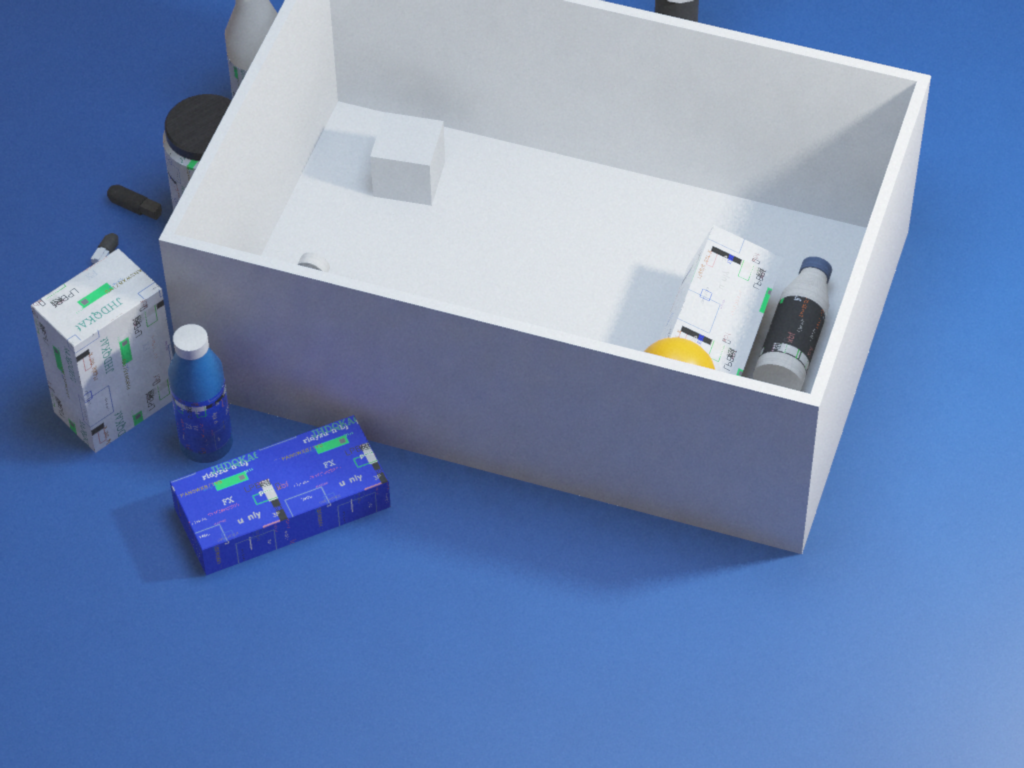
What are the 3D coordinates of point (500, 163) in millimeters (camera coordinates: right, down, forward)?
(-11, -219, 2969)

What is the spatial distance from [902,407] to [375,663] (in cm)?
55.8

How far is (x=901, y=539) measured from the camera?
2691 millimetres

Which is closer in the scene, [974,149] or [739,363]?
[739,363]

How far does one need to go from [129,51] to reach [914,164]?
0.829 m

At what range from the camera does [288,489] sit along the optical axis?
268.1cm

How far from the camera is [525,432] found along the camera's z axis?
8.775ft

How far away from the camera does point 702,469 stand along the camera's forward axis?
103.59 inches

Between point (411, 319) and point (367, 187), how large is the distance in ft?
1.256

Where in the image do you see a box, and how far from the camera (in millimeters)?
(105, 349), 2669 millimeters

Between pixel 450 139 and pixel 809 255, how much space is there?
1.256 ft

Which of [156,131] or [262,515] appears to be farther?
[156,131]

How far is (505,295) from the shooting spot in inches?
112.80

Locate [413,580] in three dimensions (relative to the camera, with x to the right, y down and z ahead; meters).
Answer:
(-0.088, 0.176, 2.669)

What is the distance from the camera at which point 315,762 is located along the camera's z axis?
2556mm

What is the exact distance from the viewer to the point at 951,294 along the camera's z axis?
2864 mm

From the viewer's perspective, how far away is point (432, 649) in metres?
2.624
